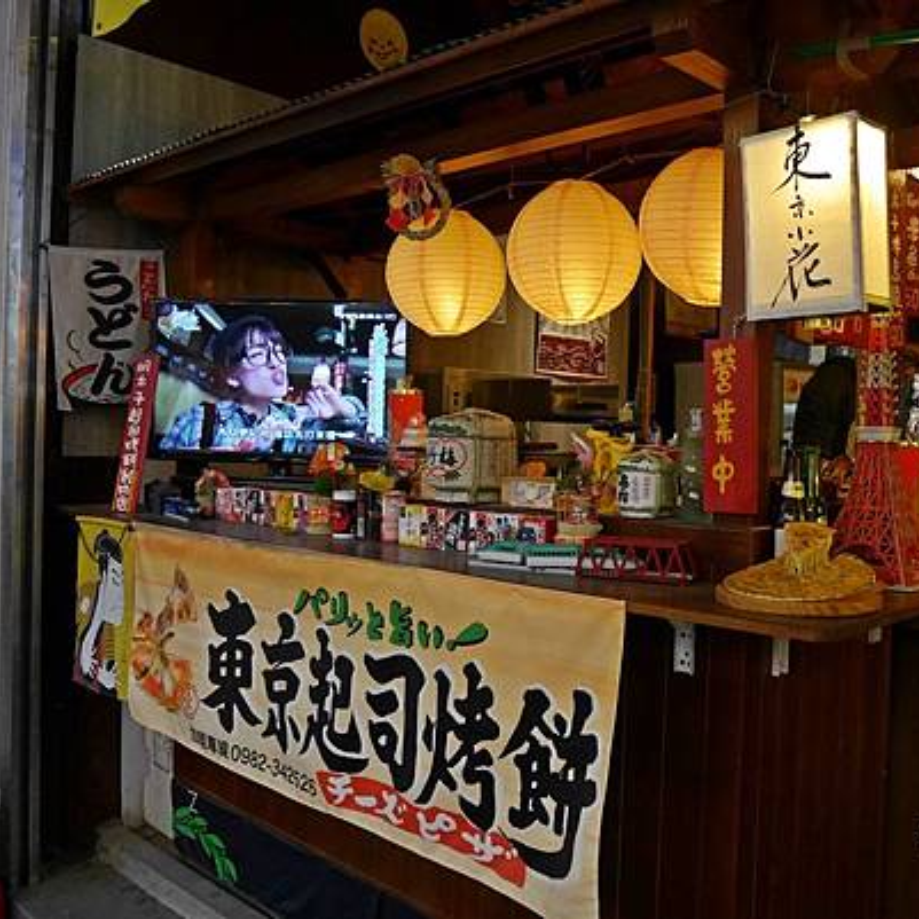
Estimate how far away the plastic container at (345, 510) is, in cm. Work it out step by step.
Edges: (343, 489), (343, 539)
Physical size ≈ 17.3 cm
Size in pixels = 539 − 489 = 50 px
Focal length ≈ 930 px
Depth = focal length × physical size ÷ size in pixels = 930 × 17.3 ÷ 50 = 321.8 cm
